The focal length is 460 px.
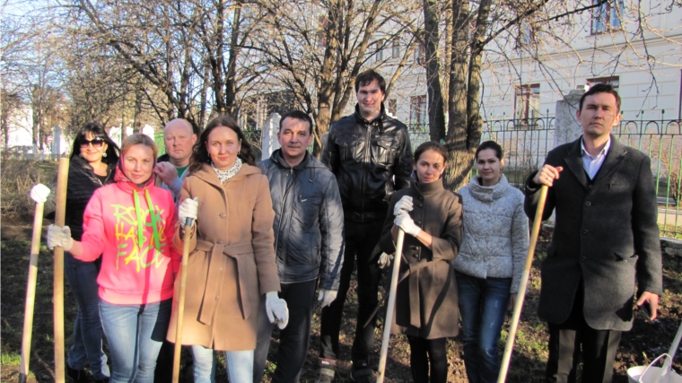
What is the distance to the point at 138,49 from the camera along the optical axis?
19.1ft

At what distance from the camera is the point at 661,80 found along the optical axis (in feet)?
46.0

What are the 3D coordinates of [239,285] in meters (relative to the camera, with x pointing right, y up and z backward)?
(-0.54, -0.50, -2.46)

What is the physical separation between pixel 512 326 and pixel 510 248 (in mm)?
777

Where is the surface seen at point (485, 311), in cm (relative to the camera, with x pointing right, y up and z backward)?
(91, -76, -293)

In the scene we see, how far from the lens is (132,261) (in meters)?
2.52

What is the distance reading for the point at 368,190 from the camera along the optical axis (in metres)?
3.36

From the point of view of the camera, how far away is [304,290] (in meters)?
2.89

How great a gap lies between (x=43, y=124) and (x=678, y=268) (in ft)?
81.6

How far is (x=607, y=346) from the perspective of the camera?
245 centimetres

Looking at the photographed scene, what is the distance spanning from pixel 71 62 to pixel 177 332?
16.2 ft

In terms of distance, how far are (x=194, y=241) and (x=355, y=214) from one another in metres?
1.30

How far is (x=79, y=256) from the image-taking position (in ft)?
7.80

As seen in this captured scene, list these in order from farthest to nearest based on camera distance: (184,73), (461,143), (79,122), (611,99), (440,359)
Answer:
(79,122) > (184,73) > (461,143) > (440,359) > (611,99)

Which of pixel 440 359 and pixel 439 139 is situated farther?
pixel 439 139

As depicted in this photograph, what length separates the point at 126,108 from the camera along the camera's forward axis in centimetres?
898

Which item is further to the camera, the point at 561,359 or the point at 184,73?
the point at 184,73

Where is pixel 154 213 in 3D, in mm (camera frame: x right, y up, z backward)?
(-1047, -121, -2598)

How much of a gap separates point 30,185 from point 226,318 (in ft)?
30.2

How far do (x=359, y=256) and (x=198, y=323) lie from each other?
4.46 feet

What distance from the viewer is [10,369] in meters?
3.65

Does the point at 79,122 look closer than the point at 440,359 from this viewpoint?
No

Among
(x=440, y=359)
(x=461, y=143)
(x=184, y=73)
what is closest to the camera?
(x=440, y=359)
